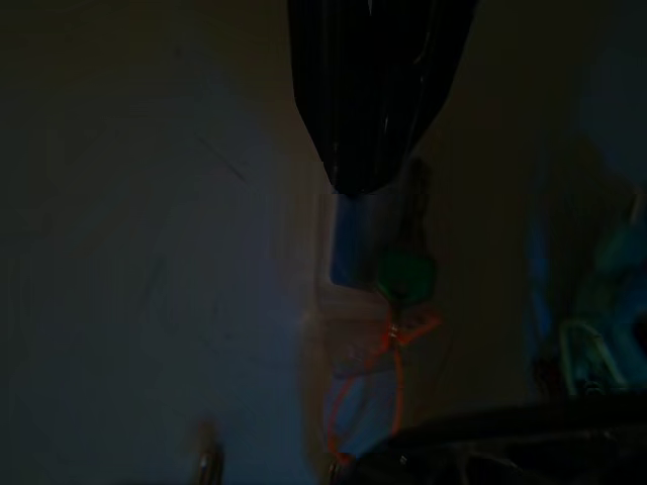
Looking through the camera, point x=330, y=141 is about 2.9 inches away.
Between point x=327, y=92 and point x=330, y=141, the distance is 0.4 inches.
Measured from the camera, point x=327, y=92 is 2.6 inches away.
